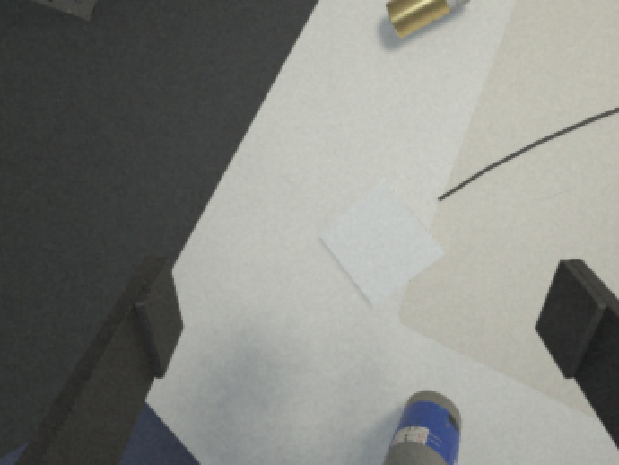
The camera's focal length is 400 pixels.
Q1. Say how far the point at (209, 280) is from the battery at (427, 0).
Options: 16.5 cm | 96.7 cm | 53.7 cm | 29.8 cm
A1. 29.8 cm

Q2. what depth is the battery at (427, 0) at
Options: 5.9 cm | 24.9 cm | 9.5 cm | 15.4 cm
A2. 24.9 cm

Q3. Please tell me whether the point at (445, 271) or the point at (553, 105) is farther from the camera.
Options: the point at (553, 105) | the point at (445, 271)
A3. the point at (445, 271)

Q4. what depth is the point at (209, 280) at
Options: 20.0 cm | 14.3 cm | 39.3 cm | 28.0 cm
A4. 39.3 cm

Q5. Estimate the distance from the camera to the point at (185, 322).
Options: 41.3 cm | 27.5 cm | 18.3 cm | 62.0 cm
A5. 41.3 cm

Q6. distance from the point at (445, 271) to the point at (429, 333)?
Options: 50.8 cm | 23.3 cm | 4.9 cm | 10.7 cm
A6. 4.9 cm

